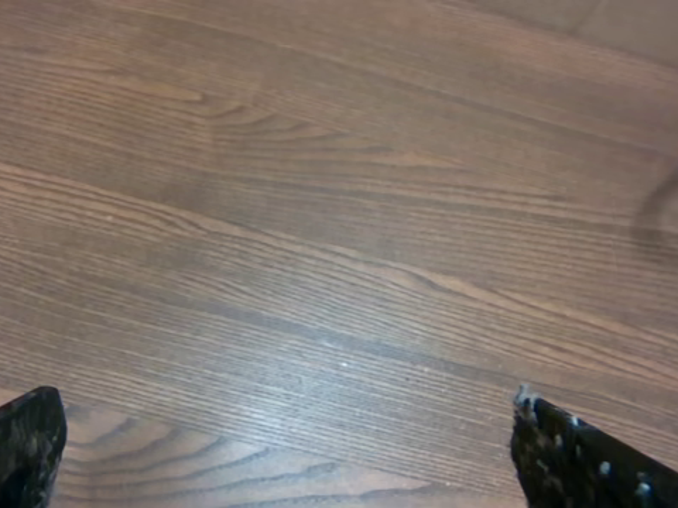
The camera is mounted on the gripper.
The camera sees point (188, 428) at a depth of 30.1 cm.
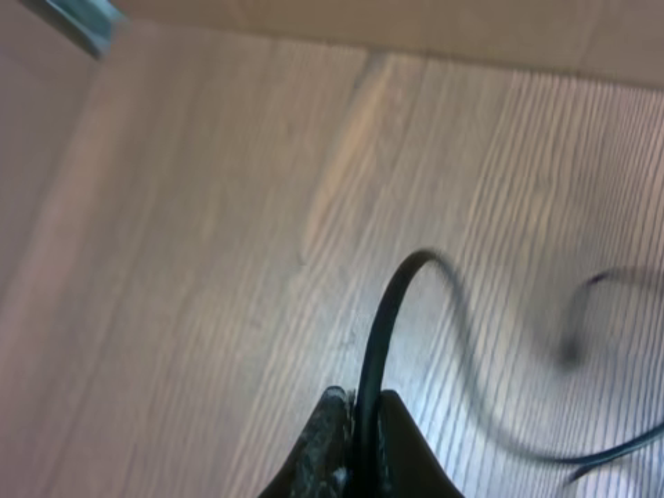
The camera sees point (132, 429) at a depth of 52.0 cm.
